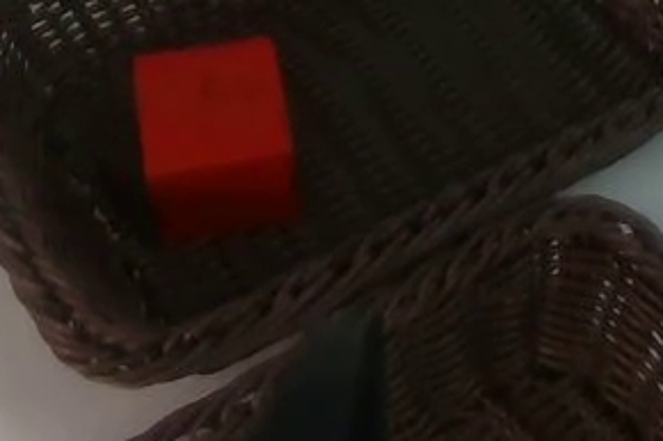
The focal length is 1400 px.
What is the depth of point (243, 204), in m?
0.486
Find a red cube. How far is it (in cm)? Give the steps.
Location: (211, 101)
Endpoints: (200, 46), (230, 233)
Apparent span = sqrt((230 - 200)**2 + (233 - 46)**2) = 189 px
True span ~ 6.8 cm
Depth = focal length * true span / apparent span = 1400 * 6.8 / 189 = 50.4 cm
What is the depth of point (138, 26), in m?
0.555
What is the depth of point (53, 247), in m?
0.439
